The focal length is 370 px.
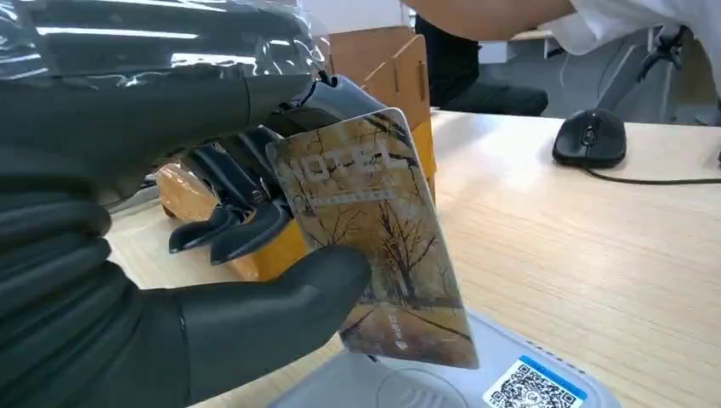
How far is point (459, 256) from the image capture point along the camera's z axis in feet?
0.891

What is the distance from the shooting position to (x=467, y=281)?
0.245 m

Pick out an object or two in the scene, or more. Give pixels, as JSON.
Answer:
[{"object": "QR sticker", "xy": [531, 391]}, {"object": "card", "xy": [374, 229]}]
